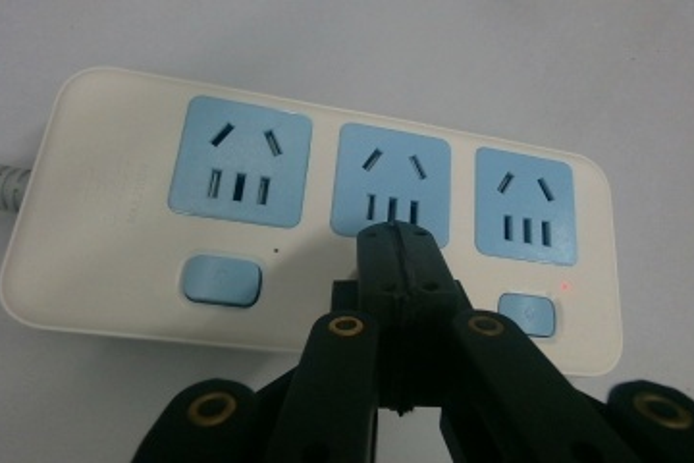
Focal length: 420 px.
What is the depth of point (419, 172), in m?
0.124
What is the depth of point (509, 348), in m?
0.065
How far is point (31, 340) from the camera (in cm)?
12.0
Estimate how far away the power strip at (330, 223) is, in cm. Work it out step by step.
Actual size ≈ 16.3 cm
Endpoints: (28, 193), (613, 252)
Apparent size = sqrt((613 - 28)^2 + (252 - 193)^2) = 588 px
Depth = focal length * actual size / apparent size = 420 * 16.3 / 588 = 11.6 cm
